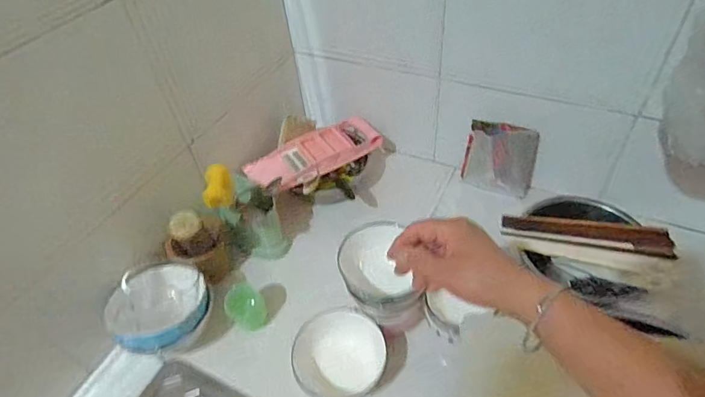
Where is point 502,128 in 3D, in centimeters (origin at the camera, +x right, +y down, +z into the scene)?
(27.5, -12.8, 80.4)

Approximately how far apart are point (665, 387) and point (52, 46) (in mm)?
705

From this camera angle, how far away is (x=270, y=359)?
0.669 m

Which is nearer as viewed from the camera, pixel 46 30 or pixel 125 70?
pixel 46 30

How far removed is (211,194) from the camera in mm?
655

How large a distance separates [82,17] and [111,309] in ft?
1.235

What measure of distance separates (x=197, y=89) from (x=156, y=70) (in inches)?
3.29

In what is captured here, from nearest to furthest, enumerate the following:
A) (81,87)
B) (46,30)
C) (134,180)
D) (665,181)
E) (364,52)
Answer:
(46,30) < (81,87) < (134,180) < (665,181) < (364,52)

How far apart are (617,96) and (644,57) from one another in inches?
2.89

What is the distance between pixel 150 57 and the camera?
0.628m

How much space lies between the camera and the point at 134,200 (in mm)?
675

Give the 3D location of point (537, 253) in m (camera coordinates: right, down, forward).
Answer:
(0.294, 0.086, 0.698)

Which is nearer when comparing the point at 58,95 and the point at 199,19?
the point at 58,95

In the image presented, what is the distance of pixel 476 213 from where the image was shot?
0.854 m

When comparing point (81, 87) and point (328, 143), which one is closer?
point (81, 87)

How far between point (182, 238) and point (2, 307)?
247 millimetres

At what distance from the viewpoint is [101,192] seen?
640 mm

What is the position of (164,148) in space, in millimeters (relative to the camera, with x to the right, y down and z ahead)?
(-295, -78, 690)

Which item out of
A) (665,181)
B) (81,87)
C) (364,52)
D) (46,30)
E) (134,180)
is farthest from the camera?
(364,52)

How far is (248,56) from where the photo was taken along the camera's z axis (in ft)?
2.664

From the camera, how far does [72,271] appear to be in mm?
642

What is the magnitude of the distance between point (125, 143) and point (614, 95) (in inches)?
29.98

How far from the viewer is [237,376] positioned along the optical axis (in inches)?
26.12
